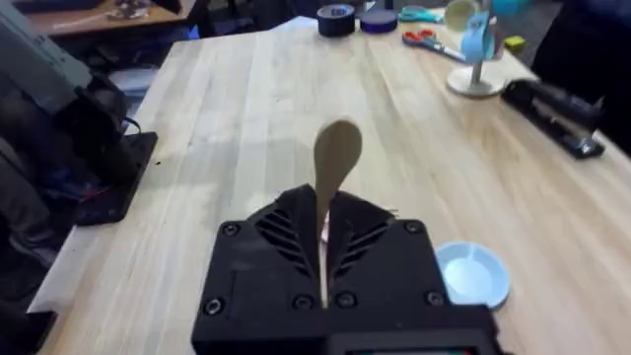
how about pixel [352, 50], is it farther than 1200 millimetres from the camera no
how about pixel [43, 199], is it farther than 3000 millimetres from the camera no
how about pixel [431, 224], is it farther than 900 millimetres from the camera no
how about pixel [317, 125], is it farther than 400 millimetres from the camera yes
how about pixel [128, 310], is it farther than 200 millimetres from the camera yes
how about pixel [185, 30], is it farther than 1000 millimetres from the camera yes
